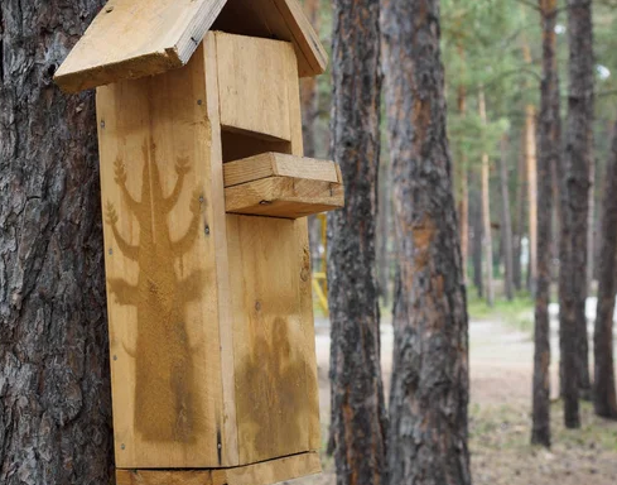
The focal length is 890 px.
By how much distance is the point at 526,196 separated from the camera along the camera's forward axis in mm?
35405

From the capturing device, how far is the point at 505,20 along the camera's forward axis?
22279mm

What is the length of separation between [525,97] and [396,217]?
22.9 m

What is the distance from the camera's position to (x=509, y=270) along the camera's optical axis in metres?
32.7

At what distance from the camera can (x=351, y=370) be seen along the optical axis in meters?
5.25

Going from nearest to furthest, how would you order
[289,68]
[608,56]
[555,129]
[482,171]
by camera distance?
[289,68]
[555,129]
[608,56]
[482,171]

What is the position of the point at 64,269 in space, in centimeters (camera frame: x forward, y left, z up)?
(215, 59, -7)

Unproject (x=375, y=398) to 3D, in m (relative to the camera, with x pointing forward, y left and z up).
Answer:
(5.24, -0.39, -0.92)

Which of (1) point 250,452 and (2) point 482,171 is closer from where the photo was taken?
(1) point 250,452

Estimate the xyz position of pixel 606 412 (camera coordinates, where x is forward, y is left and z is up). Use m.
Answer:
(11.18, -3.74, -2.13)

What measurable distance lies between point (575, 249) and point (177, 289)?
9645mm

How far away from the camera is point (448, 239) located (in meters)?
5.53

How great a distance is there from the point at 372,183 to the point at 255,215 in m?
3.13

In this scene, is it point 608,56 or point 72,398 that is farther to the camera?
point 608,56

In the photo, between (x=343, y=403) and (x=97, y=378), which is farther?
(x=343, y=403)

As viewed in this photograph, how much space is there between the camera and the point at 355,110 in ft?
17.4

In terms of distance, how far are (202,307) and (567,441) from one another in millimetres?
8878

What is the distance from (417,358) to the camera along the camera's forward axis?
18.0ft

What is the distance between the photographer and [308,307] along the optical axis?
2427 mm

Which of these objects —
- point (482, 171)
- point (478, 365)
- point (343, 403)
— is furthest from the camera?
point (482, 171)

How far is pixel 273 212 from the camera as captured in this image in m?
2.25

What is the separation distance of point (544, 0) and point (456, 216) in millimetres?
6429

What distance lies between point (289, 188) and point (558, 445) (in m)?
8.61
